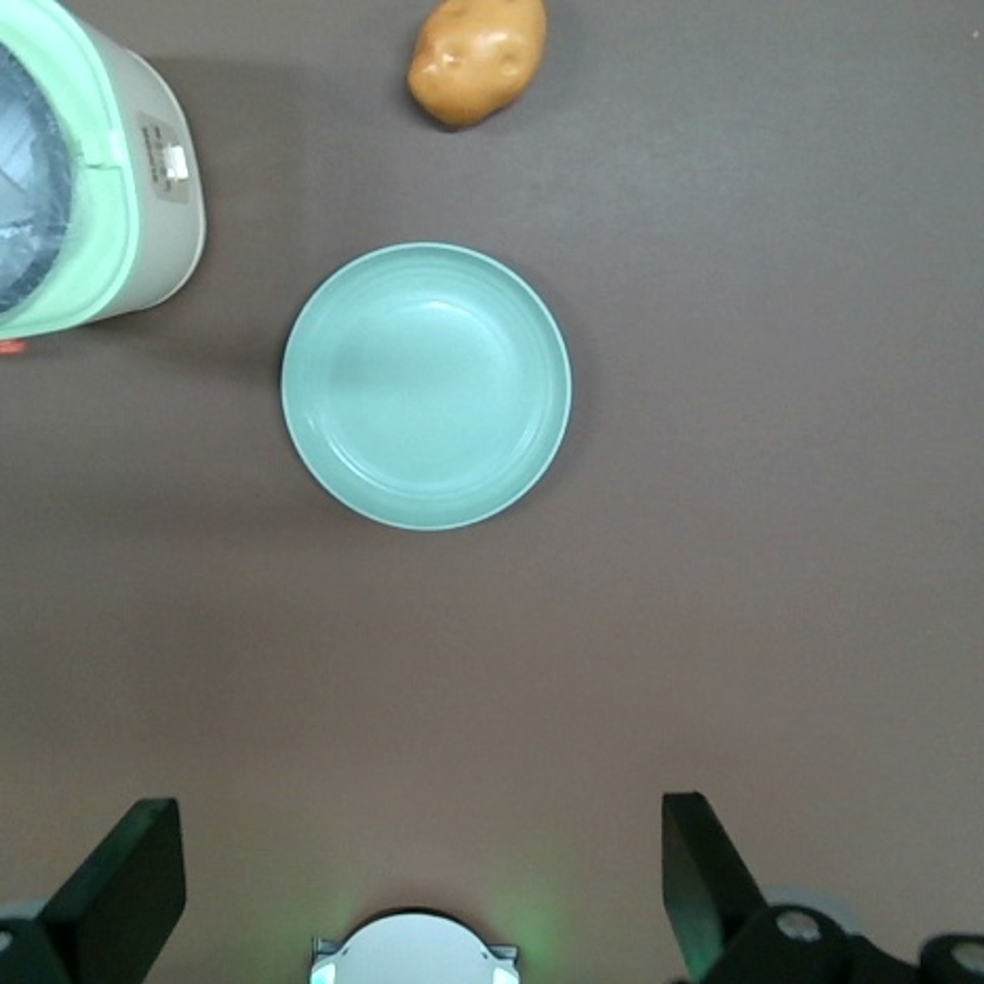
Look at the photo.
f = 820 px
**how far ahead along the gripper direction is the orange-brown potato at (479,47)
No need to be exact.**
~14 in.

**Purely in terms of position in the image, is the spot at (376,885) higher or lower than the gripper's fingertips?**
Lower.

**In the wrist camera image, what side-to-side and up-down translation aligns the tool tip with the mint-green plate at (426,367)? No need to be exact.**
Left: 1 in, up: 4 in.

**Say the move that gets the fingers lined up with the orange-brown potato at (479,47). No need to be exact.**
Right: 0 in, up: 11 in.

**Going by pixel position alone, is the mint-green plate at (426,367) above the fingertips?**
Yes.

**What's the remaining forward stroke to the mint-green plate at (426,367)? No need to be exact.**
~17 in.

